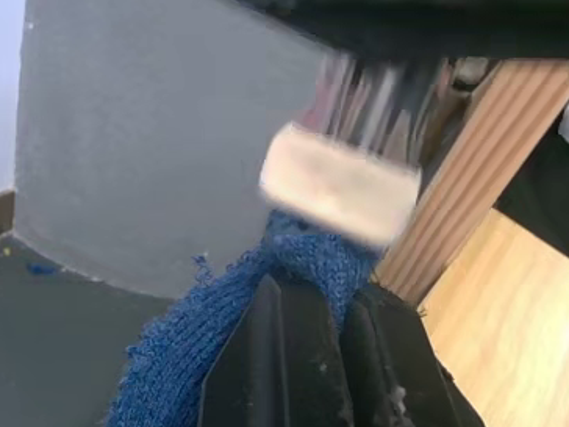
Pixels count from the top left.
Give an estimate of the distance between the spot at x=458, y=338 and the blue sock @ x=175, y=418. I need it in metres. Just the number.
0.333
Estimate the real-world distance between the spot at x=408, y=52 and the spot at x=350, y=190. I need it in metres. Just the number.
0.021
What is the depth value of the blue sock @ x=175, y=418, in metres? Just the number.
0.085
